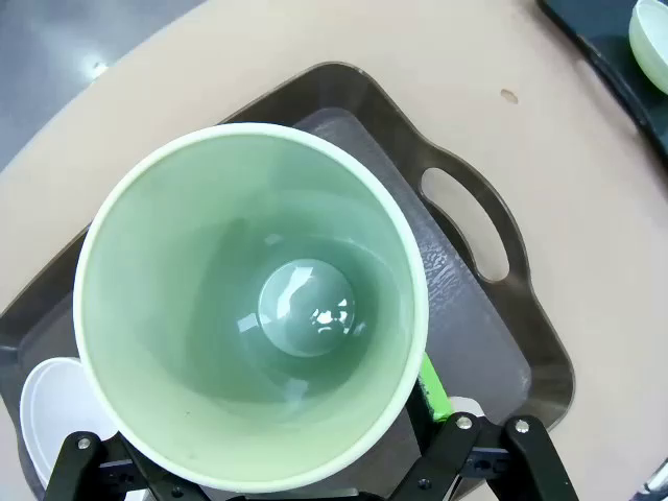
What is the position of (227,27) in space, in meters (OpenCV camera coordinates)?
(-0.086, -0.201, 0.281)

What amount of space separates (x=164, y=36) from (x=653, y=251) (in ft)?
1.547

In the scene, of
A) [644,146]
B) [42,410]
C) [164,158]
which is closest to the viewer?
[164,158]

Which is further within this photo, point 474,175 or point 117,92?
point 117,92

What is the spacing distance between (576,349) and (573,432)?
2.57 inches

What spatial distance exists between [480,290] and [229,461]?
0.665 feet

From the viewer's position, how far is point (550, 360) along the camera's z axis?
8.44 inches

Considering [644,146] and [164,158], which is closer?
[164,158]

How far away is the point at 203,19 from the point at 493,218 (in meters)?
0.296

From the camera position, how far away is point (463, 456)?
0.268 feet

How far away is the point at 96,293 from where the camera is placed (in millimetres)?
79

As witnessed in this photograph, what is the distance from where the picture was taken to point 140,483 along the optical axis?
85 mm

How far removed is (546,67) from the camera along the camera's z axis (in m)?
0.259

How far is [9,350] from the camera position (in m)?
0.248

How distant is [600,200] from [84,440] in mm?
340

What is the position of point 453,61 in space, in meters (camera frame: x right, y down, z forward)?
(0.102, -0.158, 0.263)

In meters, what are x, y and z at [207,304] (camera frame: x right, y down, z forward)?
(-0.045, 0.017, 0.138)

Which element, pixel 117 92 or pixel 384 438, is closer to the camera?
pixel 384 438

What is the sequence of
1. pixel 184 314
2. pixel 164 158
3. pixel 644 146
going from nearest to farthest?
pixel 164 158 < pixel 184 314 < pixel 644 146

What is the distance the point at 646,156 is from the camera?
24.3 cm

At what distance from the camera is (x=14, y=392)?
23.5cm

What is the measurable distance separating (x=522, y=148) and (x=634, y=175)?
0.384 ft

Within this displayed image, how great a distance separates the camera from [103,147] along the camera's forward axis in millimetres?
272
